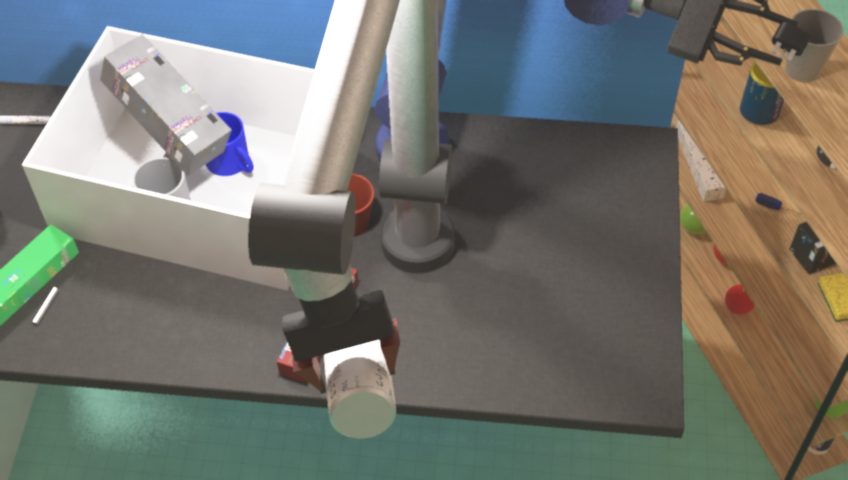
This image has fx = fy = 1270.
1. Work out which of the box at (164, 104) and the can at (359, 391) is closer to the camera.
can
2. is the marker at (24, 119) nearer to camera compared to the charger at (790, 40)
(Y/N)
N
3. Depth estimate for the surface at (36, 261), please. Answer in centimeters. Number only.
194
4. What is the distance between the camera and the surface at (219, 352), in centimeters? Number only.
188
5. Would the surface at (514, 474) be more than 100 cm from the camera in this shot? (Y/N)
Y
